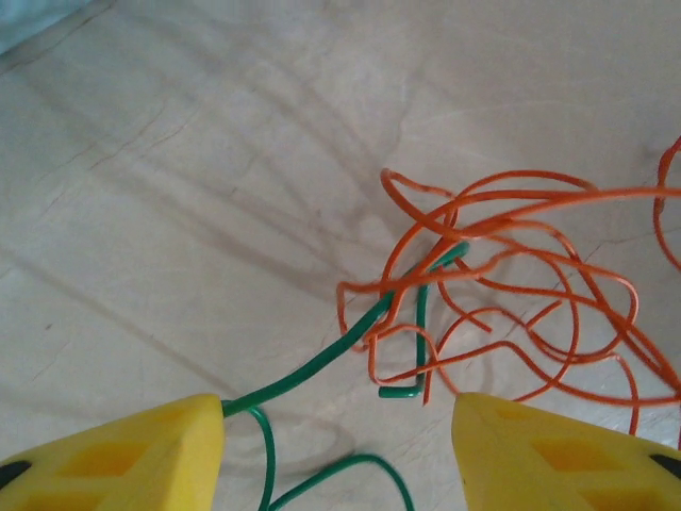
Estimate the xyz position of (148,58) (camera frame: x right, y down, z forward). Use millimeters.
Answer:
(-53, -57, 118)

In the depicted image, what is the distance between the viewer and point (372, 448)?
0.502 feet

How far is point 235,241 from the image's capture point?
0.432ft

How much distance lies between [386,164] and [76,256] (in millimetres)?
100

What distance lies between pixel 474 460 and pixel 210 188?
0.329ft

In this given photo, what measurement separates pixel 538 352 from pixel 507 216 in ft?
0.186

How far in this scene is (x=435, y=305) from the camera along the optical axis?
0.485ft

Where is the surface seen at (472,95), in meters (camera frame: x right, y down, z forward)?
(0.046, -0.054, 0.138)

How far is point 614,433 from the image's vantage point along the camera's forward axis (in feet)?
0.226

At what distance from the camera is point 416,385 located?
15.1 centimetres

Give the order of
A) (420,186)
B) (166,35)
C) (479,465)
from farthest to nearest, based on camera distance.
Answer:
(420,186), (166,35), (479,465)

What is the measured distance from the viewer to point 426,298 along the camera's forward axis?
145 millimetres

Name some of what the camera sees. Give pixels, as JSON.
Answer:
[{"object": "green cable", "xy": [316, 365]}]

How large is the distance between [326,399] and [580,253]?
108 mm

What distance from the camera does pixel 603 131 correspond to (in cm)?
14.9

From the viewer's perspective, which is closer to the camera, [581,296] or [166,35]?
[166,35]

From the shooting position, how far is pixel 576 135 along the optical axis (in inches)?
5.79

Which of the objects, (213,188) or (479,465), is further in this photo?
(213,188)
